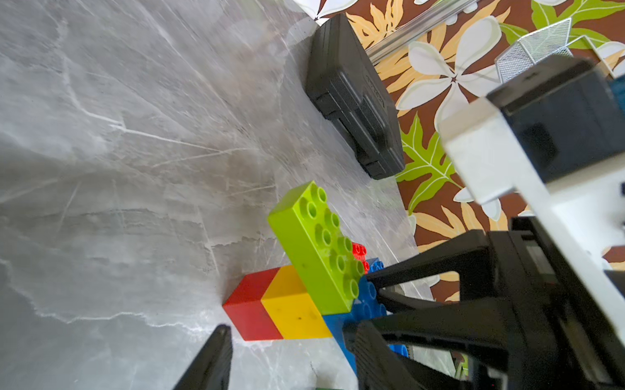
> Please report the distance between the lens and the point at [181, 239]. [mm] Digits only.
186
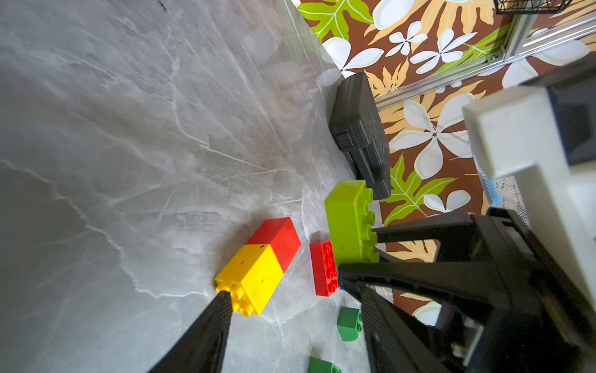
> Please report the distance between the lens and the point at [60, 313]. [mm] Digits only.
98
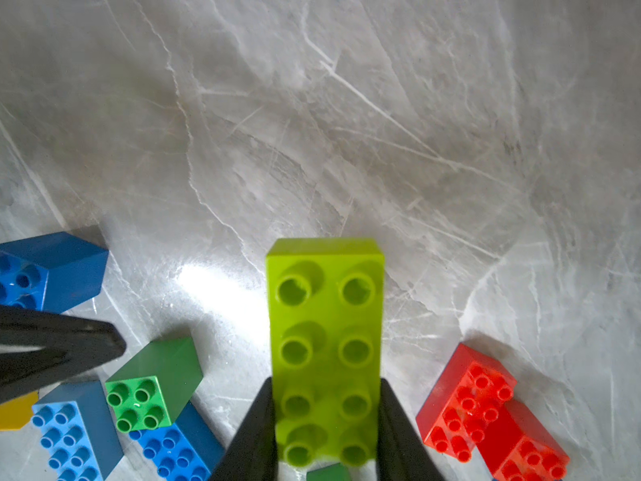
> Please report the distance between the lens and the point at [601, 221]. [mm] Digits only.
161
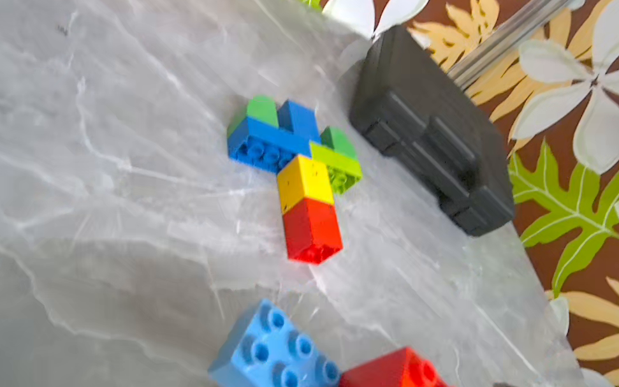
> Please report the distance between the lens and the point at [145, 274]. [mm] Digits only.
254
